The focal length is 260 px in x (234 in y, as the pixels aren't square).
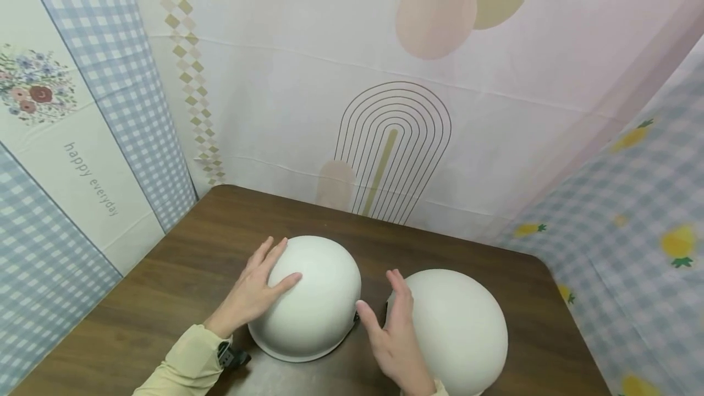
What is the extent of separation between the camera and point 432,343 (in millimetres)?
392

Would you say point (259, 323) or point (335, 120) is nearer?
point (259, 323)

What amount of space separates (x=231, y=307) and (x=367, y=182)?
44.0 cm

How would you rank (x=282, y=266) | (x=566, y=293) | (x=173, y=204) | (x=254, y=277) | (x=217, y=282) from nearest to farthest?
(x=254, y=277)
(x=282, y=266)
(x=217, y=282)
(x=173, y=204)
(x=566, y=293)

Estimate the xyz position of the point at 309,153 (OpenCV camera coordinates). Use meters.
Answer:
(-0.101, -0.125, 0.656)

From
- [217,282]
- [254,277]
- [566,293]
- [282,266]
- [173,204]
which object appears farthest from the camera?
[566,293]

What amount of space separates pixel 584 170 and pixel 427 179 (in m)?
0.33

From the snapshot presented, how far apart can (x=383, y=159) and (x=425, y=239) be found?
30.4 cm

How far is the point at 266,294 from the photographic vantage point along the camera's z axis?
0.40 meters

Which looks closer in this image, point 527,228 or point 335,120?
point 335,120

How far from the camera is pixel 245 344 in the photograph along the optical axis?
0.47 metres

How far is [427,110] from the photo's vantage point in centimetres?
53.9

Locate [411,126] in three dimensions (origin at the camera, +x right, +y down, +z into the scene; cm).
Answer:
(13.3, -17.3, 57.1)

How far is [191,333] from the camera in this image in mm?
356

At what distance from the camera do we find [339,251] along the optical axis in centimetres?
52.0

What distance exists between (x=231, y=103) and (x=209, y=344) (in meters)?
0.52

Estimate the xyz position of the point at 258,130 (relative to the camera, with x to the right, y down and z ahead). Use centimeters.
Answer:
(-21.9, -18.0, 63.3)

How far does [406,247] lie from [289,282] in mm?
405

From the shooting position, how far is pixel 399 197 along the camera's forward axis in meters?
0.71

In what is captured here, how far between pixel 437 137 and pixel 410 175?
12.3 cm

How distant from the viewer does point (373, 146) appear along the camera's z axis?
0.62 metres

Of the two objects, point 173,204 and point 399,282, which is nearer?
point 399,282

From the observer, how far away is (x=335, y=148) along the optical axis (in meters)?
0.63
